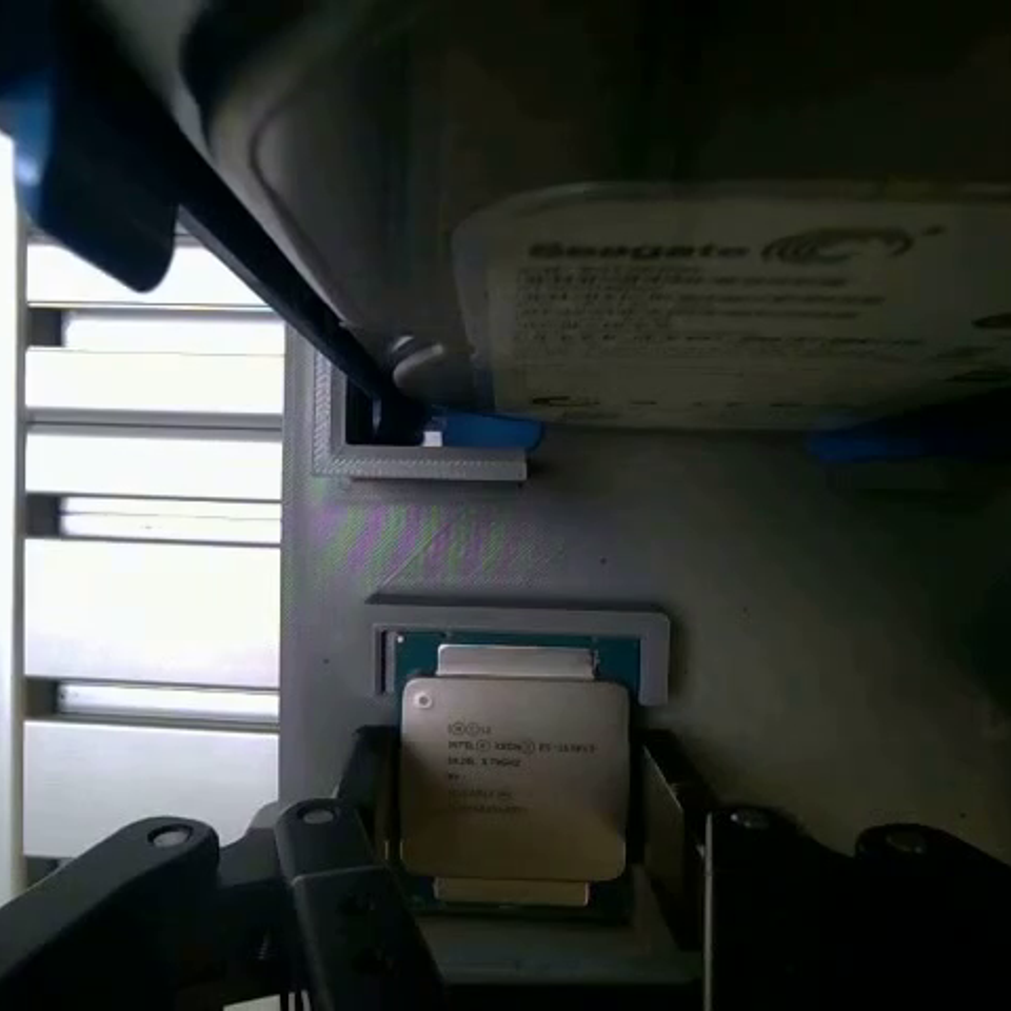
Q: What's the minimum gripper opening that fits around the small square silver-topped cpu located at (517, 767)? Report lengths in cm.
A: Close to 4.0cm.
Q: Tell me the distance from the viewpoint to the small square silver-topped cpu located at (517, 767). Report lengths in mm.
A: Roughly 146mm from the viewpoint.
